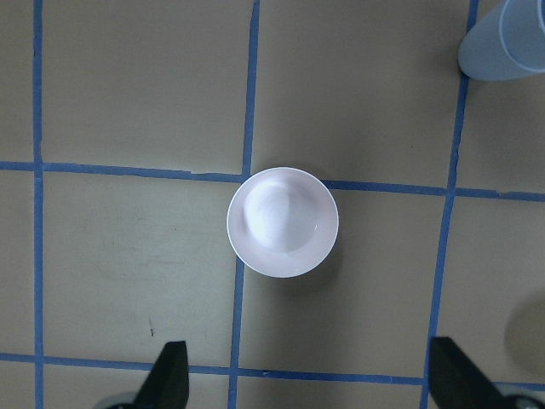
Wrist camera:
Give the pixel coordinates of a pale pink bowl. 283,221
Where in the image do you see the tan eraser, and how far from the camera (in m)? I'd need a view that shows the tan eraser, and this one doesn't.
